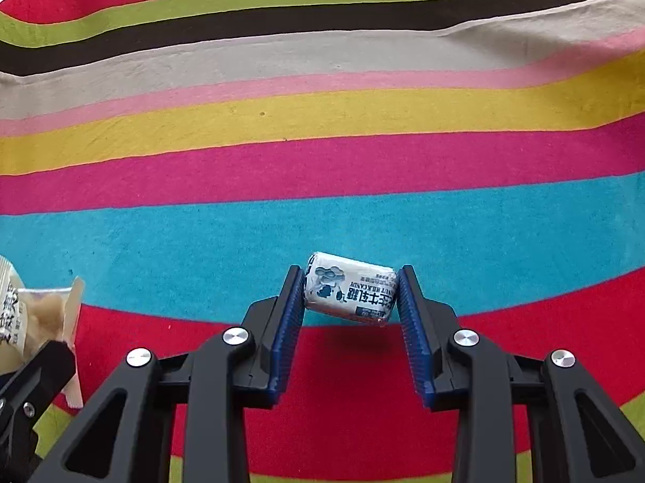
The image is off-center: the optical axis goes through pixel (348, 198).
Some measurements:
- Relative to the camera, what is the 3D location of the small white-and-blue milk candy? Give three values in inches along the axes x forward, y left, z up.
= (4.4, 0.0, -1.3)
